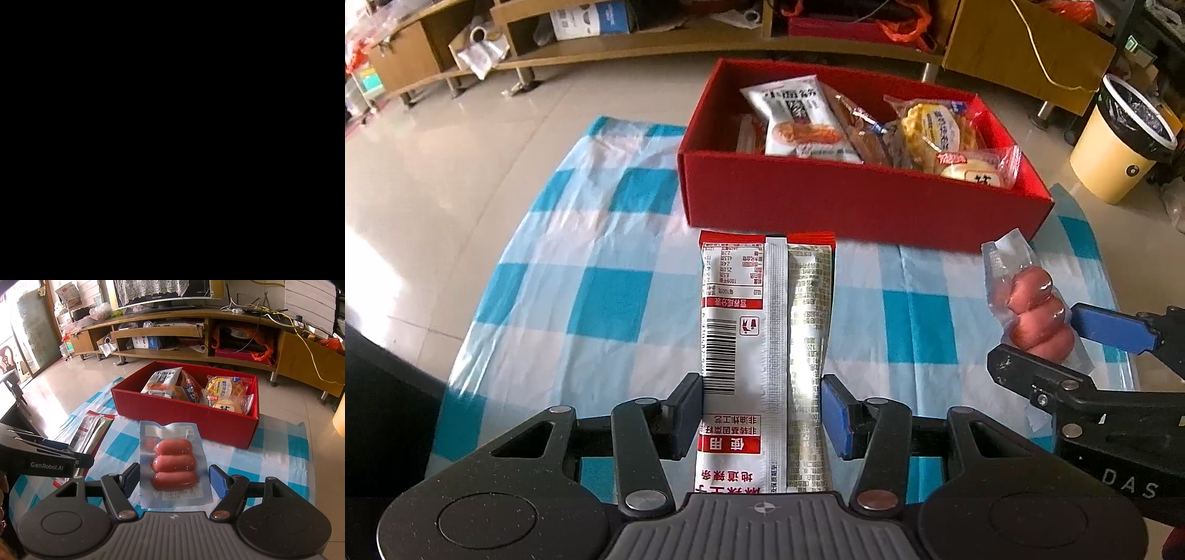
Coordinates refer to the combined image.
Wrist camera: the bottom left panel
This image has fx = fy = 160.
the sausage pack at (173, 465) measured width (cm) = 5.9
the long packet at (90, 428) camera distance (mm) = 206
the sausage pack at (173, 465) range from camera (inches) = 5.3
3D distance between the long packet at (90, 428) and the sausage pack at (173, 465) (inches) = 5.6
